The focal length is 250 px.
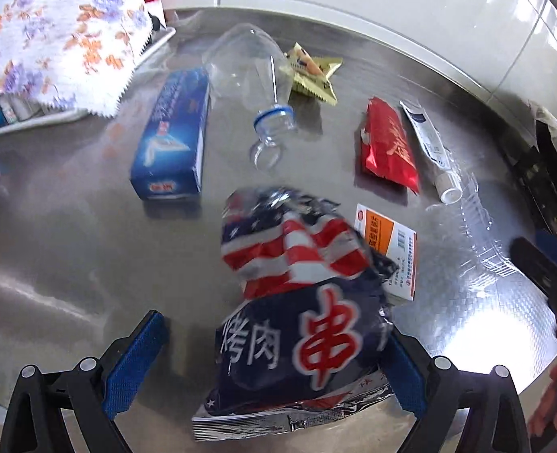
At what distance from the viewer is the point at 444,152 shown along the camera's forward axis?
225 millimetres

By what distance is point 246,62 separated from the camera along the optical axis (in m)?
0.15

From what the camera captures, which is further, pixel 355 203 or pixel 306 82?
pixel 306 82

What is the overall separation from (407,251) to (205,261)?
12.2 centimetres

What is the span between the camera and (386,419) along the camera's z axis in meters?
0.10

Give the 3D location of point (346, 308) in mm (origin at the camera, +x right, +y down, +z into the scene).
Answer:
(21, 25, 72)

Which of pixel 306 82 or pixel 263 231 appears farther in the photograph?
pixel 306 82

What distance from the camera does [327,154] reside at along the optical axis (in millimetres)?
192

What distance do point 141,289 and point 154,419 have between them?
0.07m

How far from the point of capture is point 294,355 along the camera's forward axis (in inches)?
2.68

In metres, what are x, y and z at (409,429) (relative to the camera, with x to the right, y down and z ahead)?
(0.086, 0.125, 0.099)

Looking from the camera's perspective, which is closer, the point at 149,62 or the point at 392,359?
the point at 392,359

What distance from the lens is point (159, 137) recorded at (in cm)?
13.3

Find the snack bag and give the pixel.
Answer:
(298, 319)

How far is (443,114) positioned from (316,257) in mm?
418

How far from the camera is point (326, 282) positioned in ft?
0.25

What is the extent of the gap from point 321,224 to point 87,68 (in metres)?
0.25

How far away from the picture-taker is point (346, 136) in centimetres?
21.1
